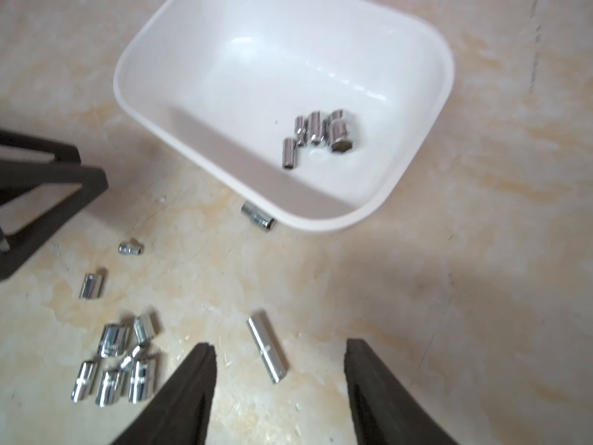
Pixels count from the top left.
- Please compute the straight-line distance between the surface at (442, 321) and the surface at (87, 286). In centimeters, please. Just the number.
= 29.4
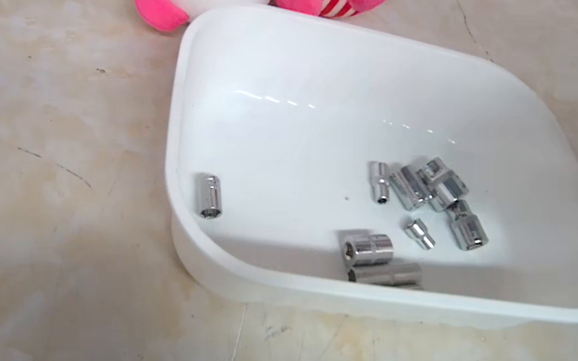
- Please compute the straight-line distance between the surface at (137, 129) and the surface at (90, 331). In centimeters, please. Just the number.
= 11.7
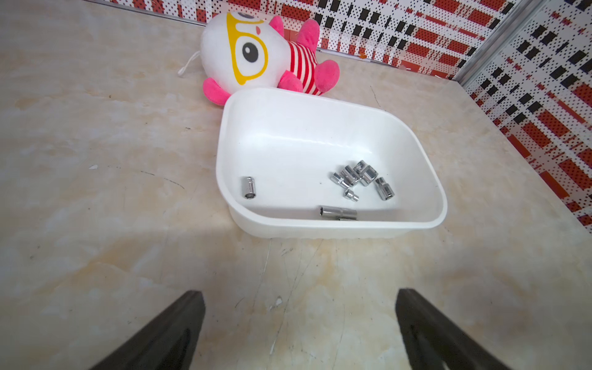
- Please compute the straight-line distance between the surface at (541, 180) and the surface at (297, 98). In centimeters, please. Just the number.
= 58.6
